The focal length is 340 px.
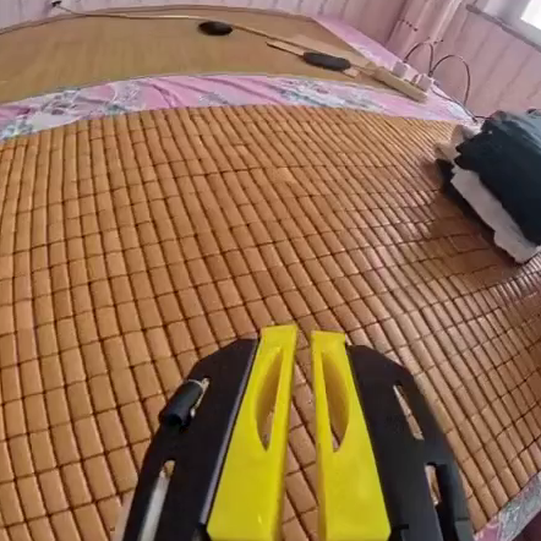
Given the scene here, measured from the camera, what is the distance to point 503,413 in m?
0.347

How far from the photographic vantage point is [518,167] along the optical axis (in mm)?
487

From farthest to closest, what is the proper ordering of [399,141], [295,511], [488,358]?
[399,141] > [488,358] > [295,511]

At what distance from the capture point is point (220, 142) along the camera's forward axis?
0.587 meters

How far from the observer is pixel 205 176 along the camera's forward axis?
1.705 ft

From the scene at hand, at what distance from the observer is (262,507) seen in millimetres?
59

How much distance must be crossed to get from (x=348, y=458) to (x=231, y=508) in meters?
0.029

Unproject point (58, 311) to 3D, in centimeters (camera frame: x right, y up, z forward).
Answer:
(-23.3, -3.6, 33.9)

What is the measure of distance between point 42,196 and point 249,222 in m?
0.304

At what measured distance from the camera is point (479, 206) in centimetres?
57.2

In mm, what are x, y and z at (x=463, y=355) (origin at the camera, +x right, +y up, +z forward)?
(252, -106, 393)

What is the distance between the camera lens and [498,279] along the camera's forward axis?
509mm

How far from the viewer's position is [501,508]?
0.266m

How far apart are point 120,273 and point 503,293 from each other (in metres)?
0.573

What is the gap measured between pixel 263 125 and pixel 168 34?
0.690 m

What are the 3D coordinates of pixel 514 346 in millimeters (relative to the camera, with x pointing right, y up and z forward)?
(364, -104, 421)

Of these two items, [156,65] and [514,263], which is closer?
[514,263]

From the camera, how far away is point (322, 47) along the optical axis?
1171 mm

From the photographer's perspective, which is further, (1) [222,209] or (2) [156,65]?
(2) [156,65]

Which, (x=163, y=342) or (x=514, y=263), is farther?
(x=514, y=263)

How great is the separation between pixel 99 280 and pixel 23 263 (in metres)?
0.107

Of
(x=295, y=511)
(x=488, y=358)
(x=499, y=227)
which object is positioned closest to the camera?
(x=295, y=511)

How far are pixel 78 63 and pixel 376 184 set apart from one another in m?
0.835
